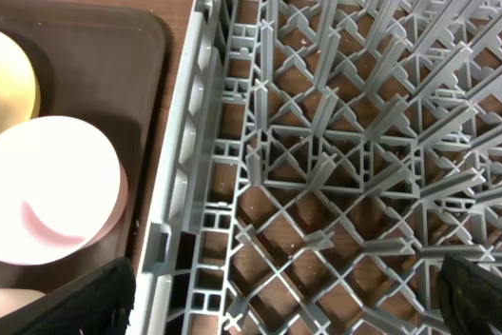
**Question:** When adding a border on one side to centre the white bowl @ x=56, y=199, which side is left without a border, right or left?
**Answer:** right

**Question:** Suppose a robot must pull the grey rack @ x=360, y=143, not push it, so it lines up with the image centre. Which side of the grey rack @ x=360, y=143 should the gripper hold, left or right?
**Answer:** left

